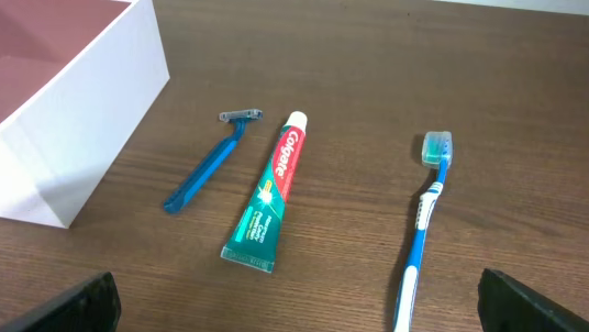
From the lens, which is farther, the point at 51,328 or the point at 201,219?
the point at 201,219

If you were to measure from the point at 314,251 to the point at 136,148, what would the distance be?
0.18 m

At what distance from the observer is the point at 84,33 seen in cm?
35.5

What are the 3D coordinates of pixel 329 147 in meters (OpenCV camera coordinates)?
(0.031, -0.016, 0.318)

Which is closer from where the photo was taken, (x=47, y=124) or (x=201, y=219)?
(x=47, y=124)

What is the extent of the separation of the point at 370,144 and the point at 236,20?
10.70 inches

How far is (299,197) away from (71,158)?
16.3cm

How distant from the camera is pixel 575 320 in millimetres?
68

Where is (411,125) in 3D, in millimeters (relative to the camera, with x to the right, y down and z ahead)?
(112, -39, 343)

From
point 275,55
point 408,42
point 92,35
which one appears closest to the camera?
point 92,35

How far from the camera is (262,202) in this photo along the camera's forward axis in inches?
10.04

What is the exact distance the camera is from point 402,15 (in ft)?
1.66

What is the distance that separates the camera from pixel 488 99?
379 mm

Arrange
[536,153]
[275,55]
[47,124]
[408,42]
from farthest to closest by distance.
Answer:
[408,42] → [275,55] → [536,153] → [47,124]

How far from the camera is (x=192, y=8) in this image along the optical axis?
49.1 cm

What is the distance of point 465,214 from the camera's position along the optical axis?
0.28m

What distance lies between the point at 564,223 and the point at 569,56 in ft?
0.95

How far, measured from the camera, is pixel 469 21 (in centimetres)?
50.4

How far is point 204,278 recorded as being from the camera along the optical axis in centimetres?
23.1

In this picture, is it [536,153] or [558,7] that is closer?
[536,153]

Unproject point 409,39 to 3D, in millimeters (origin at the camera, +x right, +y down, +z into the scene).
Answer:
(149, -165, 461)

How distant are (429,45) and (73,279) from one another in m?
0.45

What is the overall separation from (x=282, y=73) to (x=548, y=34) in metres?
0.38
